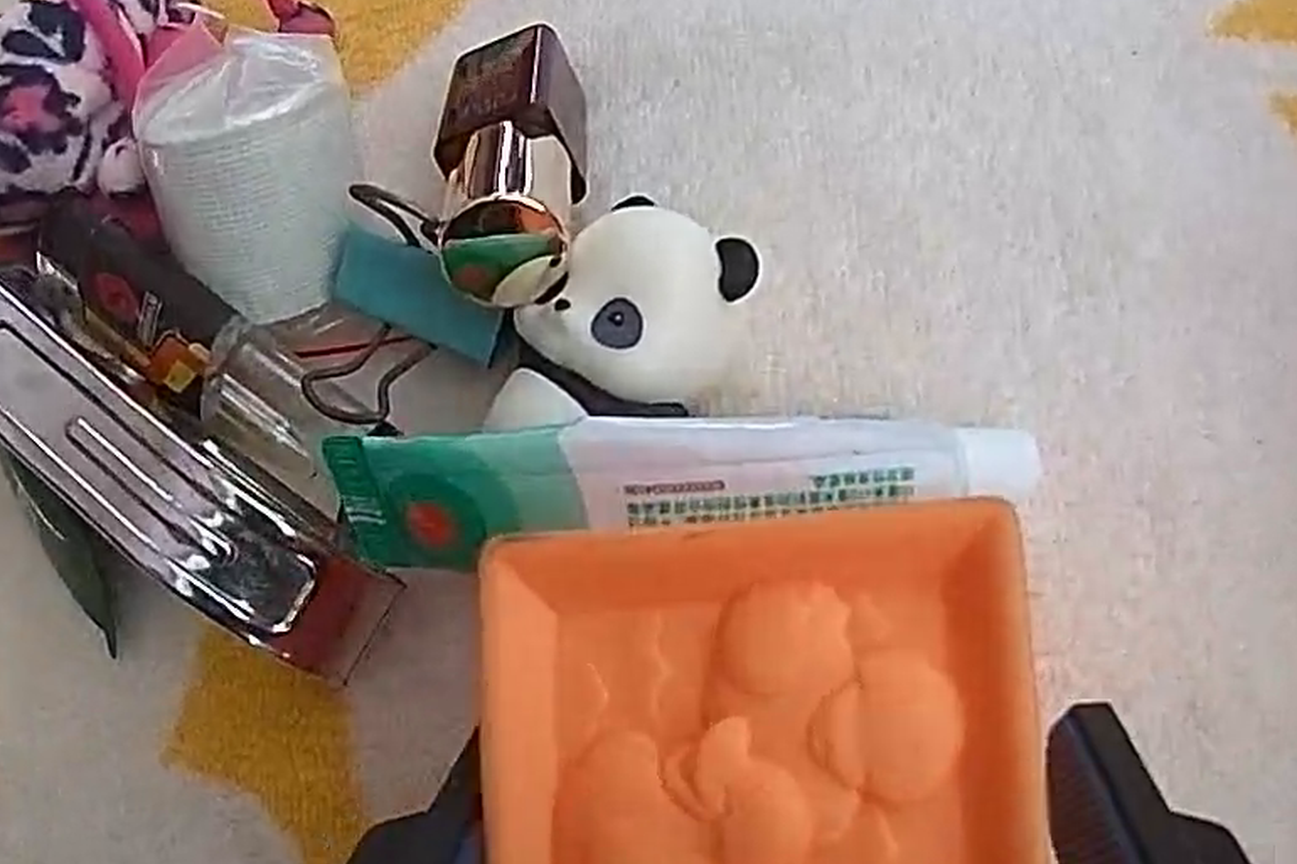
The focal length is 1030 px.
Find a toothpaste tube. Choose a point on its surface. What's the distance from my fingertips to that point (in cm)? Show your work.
Where the fingertips would meet: at (804, 744), depth ≈ 12.9 cm
Toothpaste tube: at (416, 501), depth ≈ 12.9 cm
Forward = object depth - fingertip depth = 12.9 - 12.9 = 0.0 cm
Right of the fingertips ≈ -5.1 cm
Down from the fingertips ≈ -3.1 cm
Straight-line distance = sqrt(forward^2 + right^2 + down^2) = sqrt(0.0^2 + (-5.1)^2 + (-3.1)^2) = 6.0 cm
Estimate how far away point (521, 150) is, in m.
0.145
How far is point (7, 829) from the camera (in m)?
0.152
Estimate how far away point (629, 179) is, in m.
0.173
